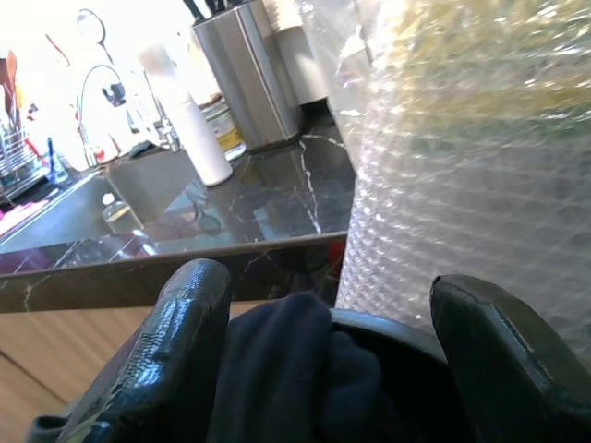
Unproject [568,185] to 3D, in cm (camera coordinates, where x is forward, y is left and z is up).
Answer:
(11.7, -8.5, 1.1)

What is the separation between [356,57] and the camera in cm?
13.8

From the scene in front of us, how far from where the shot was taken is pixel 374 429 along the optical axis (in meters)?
0.127

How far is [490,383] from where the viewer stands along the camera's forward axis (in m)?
0.073

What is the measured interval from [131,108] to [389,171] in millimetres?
955

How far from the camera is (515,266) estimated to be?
131 millimetres

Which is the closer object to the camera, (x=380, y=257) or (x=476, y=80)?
(x=476, y=80)

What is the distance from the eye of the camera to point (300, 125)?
680 mm

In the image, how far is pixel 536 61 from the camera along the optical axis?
0.341 feet

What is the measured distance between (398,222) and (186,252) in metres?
0.377

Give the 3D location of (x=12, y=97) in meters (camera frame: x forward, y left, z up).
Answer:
(1.005, 0.769, 0.333)

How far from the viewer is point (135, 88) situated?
923mm

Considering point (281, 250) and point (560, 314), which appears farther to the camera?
point (281, 250)

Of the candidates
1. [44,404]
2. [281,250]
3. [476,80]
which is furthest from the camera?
[44,404]

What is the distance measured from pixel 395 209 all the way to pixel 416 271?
28 mm

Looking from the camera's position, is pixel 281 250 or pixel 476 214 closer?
pixel 476 214

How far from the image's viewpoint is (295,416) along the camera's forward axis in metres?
0.124

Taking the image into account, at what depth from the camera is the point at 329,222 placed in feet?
1.348

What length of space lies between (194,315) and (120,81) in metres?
1.023

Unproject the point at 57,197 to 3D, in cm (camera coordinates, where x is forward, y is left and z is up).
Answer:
(94.2, 60.7, 5.9)

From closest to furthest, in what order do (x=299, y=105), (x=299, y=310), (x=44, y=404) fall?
(x=299, y=310)
(x=299, y=105)
(x=44, y=404)

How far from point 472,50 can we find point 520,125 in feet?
0.087

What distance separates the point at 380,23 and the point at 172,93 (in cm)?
50.9
